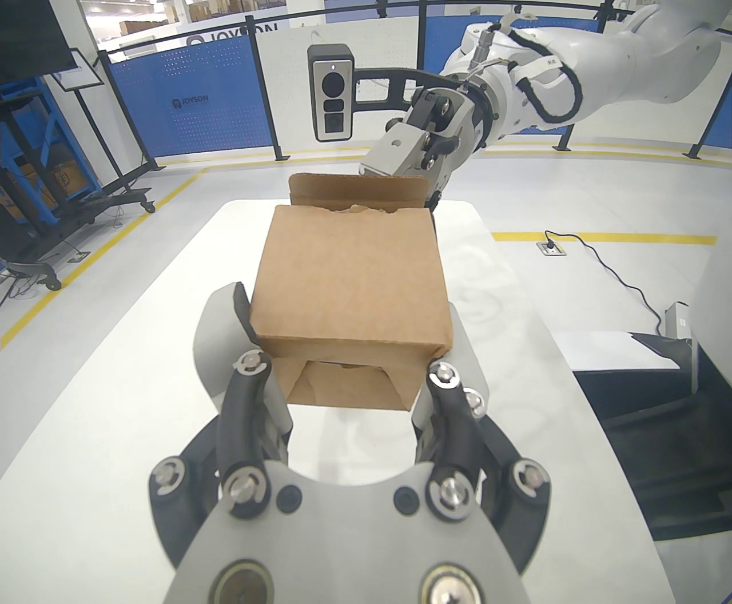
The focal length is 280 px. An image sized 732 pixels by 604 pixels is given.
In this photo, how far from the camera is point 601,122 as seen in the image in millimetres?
2473

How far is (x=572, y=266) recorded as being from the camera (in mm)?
1358

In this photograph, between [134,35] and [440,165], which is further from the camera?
[134,35]

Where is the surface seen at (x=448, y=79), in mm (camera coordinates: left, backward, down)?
(-82, -218, -190)

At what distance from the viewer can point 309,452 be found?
253 millimetres

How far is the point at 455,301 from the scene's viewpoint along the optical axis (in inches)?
15.50

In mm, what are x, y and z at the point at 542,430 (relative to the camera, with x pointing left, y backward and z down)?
(-189, -259, 122)

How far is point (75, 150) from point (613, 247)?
3989 mm

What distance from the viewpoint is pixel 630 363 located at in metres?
0.554

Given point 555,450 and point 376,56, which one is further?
point 376,56

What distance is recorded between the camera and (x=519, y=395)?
0.943 feet

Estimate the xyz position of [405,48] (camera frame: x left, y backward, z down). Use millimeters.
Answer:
(-464, -2154, -2143)

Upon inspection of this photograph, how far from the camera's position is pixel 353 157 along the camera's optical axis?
268.9 centimetres

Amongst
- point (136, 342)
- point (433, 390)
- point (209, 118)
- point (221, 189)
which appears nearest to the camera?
point (433, 390)

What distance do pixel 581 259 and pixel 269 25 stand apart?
301.1 cm

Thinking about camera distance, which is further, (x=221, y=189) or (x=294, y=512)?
(x=221, y=189)

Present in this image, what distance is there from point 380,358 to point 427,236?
0.193 feet

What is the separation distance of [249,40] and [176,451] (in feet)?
10.431

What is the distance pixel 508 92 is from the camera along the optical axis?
223mm

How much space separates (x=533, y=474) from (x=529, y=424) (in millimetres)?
246

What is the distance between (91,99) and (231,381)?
3.739 metres

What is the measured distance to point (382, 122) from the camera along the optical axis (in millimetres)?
2586

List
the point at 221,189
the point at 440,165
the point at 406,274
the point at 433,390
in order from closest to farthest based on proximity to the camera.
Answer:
the point at 433,390 < the point at 406,274 < the point at 440,165 < the point at 221,189
